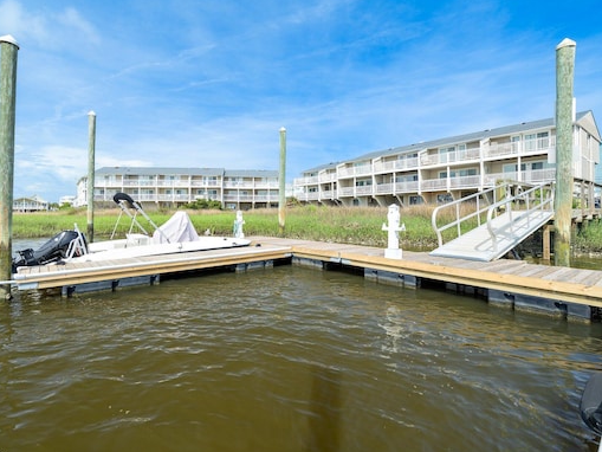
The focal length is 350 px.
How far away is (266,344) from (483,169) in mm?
29997

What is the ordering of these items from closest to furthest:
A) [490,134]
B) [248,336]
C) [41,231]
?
[248,336] → [41,231] → [490,134]

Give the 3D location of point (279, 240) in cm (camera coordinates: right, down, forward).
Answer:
(-84, 57, 1327)

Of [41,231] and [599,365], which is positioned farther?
[41,231]

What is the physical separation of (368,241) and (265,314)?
33.4 ft

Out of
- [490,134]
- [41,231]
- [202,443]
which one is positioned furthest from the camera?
[490,134]

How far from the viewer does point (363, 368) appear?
412cm

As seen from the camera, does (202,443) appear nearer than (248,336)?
Yes

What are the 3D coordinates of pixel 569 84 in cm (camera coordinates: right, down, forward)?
(580, -307, 812)

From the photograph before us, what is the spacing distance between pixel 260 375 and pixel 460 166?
32934 mm

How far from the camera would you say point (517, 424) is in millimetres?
3178

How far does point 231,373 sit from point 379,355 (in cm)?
187

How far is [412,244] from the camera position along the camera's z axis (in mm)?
14905

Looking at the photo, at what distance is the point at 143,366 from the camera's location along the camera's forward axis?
3.98 metres

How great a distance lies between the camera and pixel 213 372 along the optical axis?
12.8ft

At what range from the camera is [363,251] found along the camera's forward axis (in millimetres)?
10034

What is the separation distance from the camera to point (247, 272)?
9989 mm

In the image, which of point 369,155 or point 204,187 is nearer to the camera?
point 369,155

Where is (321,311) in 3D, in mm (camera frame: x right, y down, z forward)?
(345, 1554, 6379)

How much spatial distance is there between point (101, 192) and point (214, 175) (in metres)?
17.6

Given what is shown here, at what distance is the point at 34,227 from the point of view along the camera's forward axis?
19.3 meters

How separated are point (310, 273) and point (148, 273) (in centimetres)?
440

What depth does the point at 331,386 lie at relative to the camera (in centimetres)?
371
